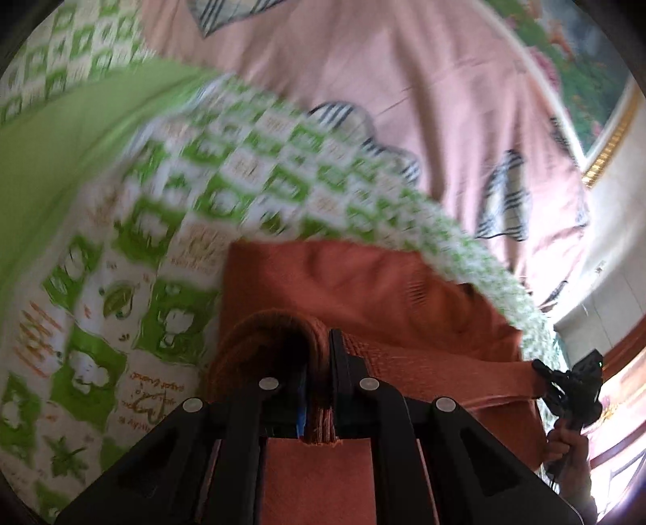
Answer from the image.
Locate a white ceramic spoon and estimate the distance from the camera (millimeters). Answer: This image doesn't seem to have a white ceramic spoon in it.
Is point (502, 156) farther from the camera than the small rust-orange knit garment at pixel (364, 291), or is it the other way around? Answer in a sentence. Answer: It would be point (502, 156).
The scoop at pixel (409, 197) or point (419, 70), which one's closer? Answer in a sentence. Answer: This photo doesn't show any scoop.
Give the depth of point (482, 210) relative to the camera. Tell me briefly. Answer: Depth: 404 mm.
Give the pixel coordinates of a green-and-white patterned quilt. Answer: (133, 250)
Can you tell how far point (487, 320) is from the camera? Tell me briefly. Answer: 305 mm from the camera.
